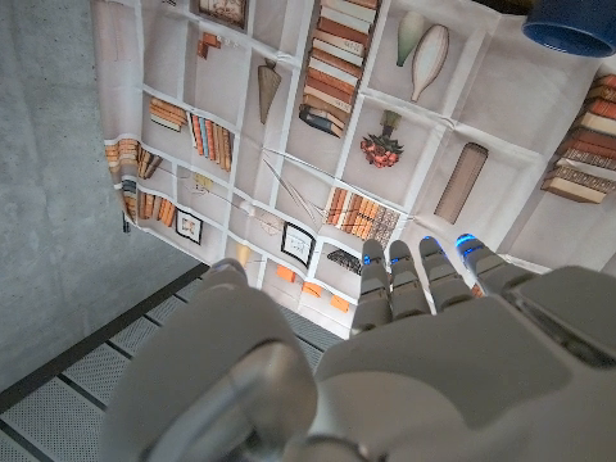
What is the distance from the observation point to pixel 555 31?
279 mm

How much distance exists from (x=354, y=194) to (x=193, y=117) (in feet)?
1.688

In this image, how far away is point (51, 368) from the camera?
51.12 inches

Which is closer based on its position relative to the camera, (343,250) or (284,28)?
(284,28)

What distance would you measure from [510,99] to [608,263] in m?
0.359

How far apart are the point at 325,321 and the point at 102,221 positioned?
1.048 m

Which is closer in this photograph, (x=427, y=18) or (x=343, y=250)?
(x=427, y=18)

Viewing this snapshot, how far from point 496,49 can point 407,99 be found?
0.172 meters

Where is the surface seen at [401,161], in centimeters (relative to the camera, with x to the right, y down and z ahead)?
(22.0, -15.0, 65.6)

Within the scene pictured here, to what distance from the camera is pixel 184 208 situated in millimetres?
999

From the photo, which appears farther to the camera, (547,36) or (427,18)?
(427,18)

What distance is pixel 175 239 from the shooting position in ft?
3.523

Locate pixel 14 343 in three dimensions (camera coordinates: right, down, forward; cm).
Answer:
(-108.8, 39.1, 116.0)

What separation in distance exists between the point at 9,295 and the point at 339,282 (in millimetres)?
1160

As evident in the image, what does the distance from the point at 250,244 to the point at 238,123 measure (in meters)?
0.329

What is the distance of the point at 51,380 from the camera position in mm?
1271

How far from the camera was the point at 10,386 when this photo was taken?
120.4 centimetres

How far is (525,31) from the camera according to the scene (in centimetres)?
27.6

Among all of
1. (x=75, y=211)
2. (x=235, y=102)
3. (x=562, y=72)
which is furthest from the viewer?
(x=75, y=211)

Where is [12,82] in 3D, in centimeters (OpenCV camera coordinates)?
(-82.7, -38.1, 91.0)

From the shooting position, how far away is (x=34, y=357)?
1.248 m

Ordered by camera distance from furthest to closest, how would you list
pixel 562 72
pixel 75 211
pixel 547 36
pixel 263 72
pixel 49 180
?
pixel 75 211 > pixel 49 180 > pixel 263 72 > pixel 562 72 > pixel 547 36

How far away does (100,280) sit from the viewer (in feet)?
4.596
